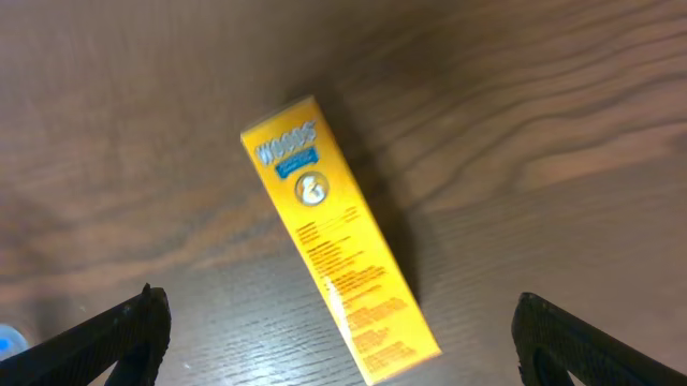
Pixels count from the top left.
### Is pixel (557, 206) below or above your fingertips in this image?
In the image, pixel (557, 206) is above the fingertips.

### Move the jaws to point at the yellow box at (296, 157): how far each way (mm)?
The end effector points straight at the yellow box after shifting 22 mm to the left and 16 mm up.

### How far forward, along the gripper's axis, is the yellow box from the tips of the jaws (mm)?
In the gripper's forward direction, the gap from the tips to the yellow box measures 89 mm.

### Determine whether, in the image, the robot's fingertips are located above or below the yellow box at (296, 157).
In the image, the robot's fingertips are below the yellow box at (296, 157).

